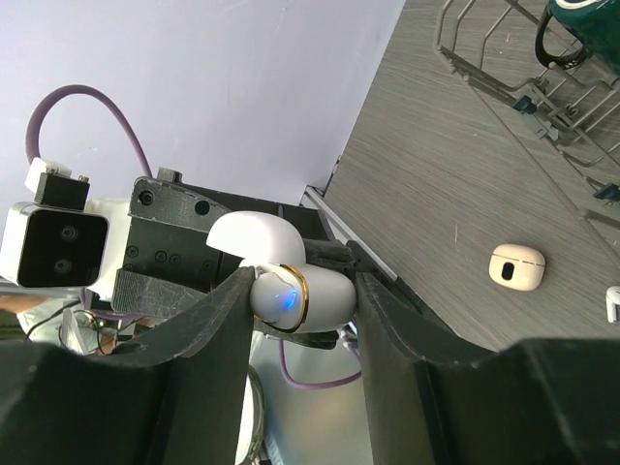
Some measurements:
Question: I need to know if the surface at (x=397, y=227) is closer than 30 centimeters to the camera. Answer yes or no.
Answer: No

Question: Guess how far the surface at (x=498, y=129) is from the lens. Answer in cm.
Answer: About 44.4 centimeters

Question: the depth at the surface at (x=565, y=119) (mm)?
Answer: About 347 millimeters

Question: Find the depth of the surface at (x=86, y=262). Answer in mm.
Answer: About 203 millimeters

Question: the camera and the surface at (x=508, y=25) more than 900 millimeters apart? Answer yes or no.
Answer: No

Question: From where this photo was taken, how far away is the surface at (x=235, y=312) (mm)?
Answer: About 111 millimeters

